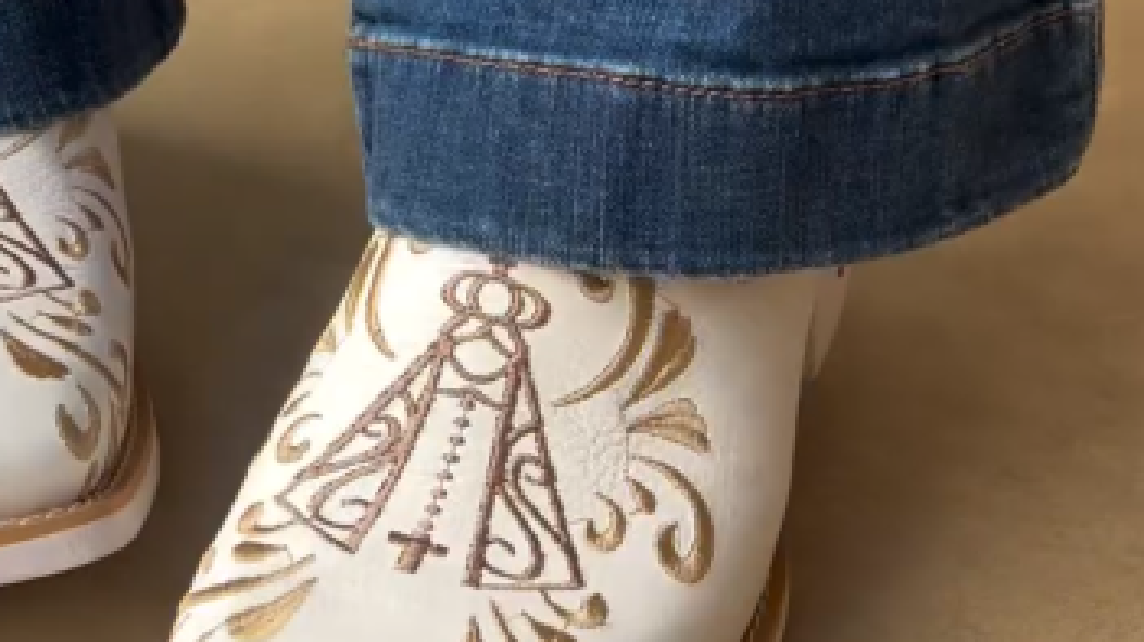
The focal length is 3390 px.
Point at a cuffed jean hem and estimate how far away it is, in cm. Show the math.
Position in the image: (718, 154)
Endpoints: (373, 167), (1090, 135)
Span in pixels = √((1090 − 373)² + (167 − 135)²) = 718 px
Actual span ≈ 14.5 cm
Distance from the camera = focal length × actual span / span in pixels = 3390 × 14.5 / 718 = 68.5 cm
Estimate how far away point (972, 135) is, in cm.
69.1
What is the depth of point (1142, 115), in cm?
94.0
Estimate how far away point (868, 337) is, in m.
0.840
